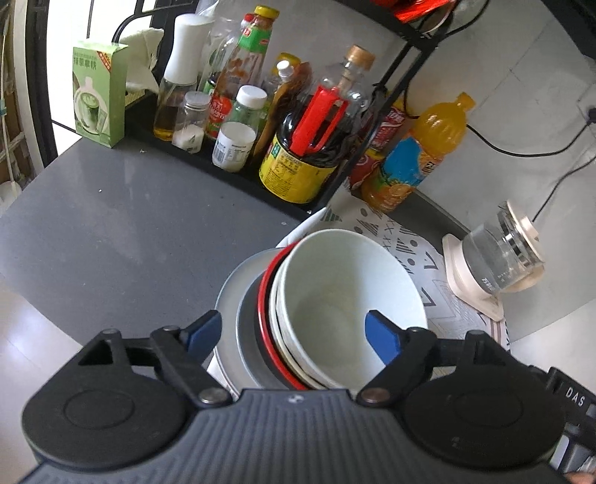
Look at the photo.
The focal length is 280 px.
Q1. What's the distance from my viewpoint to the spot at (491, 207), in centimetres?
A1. Roughly 51.4 cm

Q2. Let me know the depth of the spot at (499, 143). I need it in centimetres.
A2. Roughly 40.4 cm

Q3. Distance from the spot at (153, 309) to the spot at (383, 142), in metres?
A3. Roughly 0.428 m

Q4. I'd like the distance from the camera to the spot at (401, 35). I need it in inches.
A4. Roughly 8.4 in

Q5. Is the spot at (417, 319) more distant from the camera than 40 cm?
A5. No

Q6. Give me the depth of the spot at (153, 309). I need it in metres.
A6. Roughly 0.269 m

